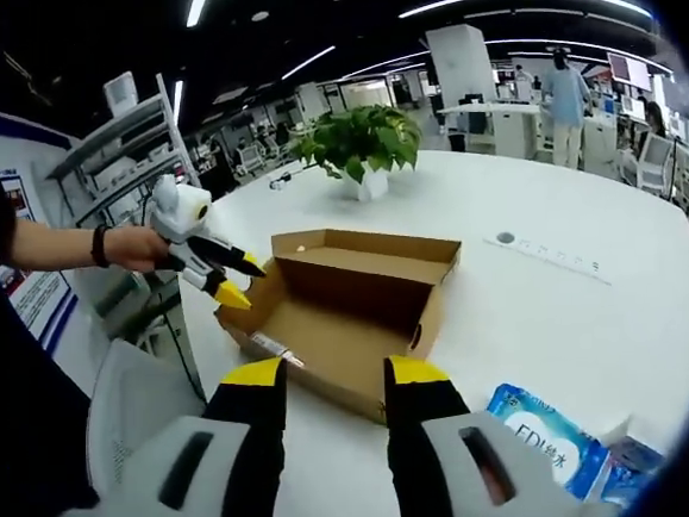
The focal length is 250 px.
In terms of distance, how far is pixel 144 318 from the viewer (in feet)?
4.990

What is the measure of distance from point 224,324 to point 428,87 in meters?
6.119

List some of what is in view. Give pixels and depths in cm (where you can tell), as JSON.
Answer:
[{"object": "box", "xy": [345, 304], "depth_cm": 40.3}, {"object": "grey chair", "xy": [131, 410]}, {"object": "potted green plant", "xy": [357, 141], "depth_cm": 61.9}, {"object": "power strip", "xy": [549, 255], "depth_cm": 35.4}, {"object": "blue packet", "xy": [549, 447]}]

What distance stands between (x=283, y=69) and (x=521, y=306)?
6.089 m

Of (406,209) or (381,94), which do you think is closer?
(406,209)

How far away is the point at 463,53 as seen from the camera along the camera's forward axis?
3181 millimetres

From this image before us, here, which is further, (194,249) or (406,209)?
(406,209)

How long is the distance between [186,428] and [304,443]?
254 millimetres

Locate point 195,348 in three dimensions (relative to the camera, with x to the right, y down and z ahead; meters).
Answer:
(-0.294, 0.182, 0.415)

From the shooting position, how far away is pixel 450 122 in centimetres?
369.5

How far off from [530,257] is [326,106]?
632.3 cm

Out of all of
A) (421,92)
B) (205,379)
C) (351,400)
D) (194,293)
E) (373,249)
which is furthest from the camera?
(421,92)

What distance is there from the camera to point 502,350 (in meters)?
0.263

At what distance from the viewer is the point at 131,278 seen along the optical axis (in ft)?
4.584

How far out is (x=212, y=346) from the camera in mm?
412

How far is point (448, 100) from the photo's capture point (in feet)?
13.366

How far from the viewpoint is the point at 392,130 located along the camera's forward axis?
0.597 m

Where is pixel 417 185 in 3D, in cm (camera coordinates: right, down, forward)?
(23.5, -23.4, 76.2)
